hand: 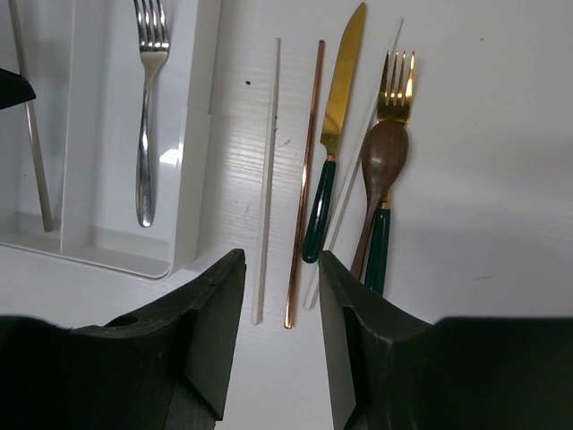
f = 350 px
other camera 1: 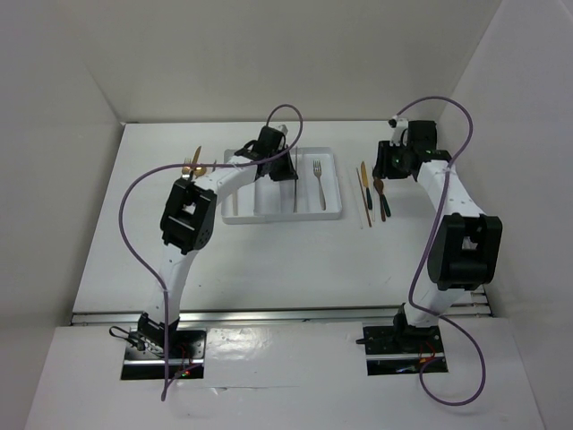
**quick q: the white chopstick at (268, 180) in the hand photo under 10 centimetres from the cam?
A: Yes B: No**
B

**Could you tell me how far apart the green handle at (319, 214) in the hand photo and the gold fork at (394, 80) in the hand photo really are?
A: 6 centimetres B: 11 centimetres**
B

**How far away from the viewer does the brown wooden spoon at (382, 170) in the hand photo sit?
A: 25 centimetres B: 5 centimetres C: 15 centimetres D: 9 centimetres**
A

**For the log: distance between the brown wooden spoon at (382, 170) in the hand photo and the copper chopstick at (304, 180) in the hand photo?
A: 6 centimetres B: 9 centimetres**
A

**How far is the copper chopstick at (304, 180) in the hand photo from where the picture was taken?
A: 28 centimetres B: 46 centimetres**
A

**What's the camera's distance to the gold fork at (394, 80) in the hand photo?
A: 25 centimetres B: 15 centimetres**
A

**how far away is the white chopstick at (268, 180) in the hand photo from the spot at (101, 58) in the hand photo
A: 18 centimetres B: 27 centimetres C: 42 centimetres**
A

